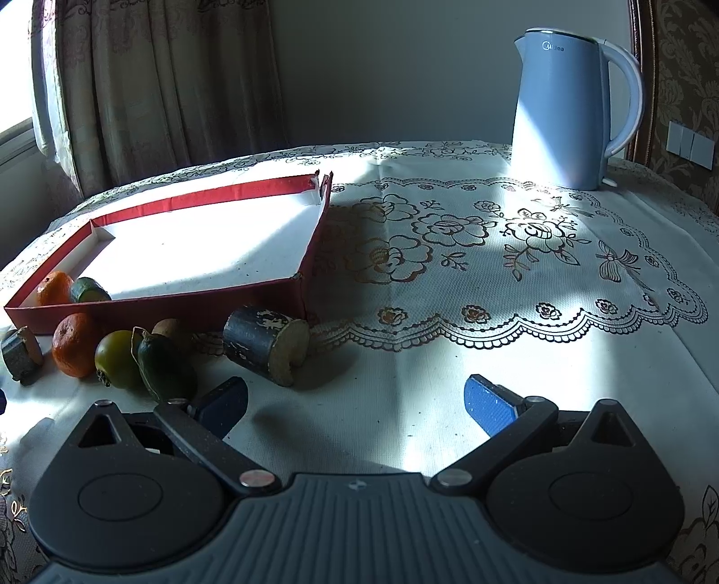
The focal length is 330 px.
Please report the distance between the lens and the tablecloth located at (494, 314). ~0.197 meters
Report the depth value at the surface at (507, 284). ~0.220 meters
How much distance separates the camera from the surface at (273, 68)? ~1.059 meters
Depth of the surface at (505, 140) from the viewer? ~1.044 meters
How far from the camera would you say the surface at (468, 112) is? ~1.023 meters
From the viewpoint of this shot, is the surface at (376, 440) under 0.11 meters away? no
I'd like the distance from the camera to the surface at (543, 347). ~0.172 meters
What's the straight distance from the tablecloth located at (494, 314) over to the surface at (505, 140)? ~1.128 meters
